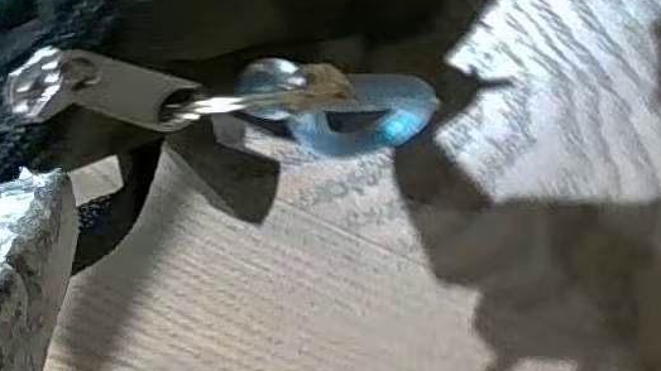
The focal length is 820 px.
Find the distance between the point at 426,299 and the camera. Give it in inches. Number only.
12.0
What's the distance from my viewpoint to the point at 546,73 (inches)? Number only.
10.9
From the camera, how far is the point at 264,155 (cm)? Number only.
31.3
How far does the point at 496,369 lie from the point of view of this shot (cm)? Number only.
30.1
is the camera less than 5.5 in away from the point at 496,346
No
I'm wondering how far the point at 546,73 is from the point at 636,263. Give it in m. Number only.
0.071
